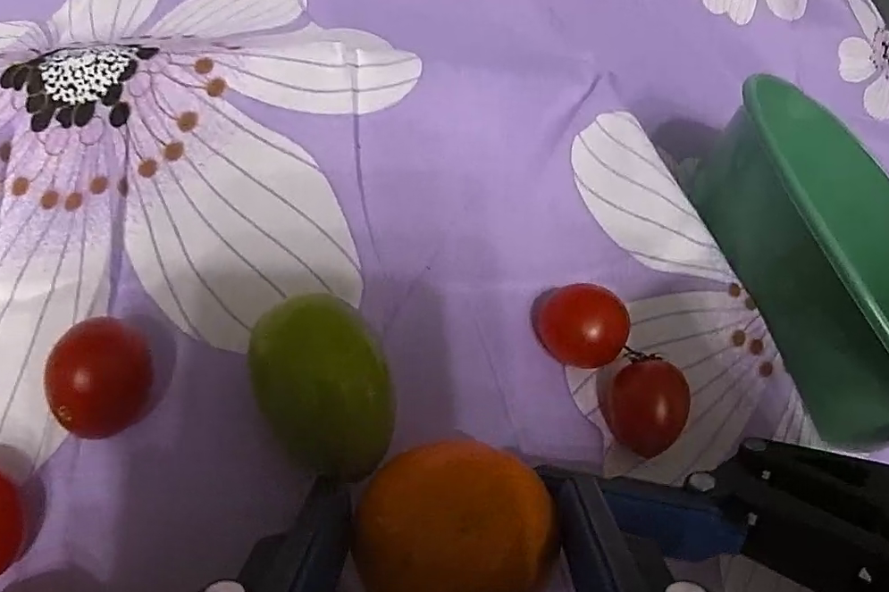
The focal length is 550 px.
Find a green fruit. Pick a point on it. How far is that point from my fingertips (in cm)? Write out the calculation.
Where the fingertips would meet: at (461, 495), depth ≈ 13.1 cm
Green fruit: at (318, 368), depth ≈ 11.8 cm
Forward = object depth - fingertip depth = 11.8 - 13.1 = -1.3 cm
Right of the fingertips ≈ -3.1 cm
Down from the fingertips ≈ -3.1 cm
Total distance = sqrt(forward^2 + right^2 + down^2) = sqrt((-1.3)^2 + (-3.1)^2 + (-3.1)^2) = 4.6 cm
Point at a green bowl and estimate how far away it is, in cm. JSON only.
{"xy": [850, 283], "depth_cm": 15.0}
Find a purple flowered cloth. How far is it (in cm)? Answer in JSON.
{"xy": [159, 49], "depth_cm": 13.7}
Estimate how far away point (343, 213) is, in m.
0.172
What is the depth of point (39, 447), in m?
0.105
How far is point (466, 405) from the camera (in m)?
0.161
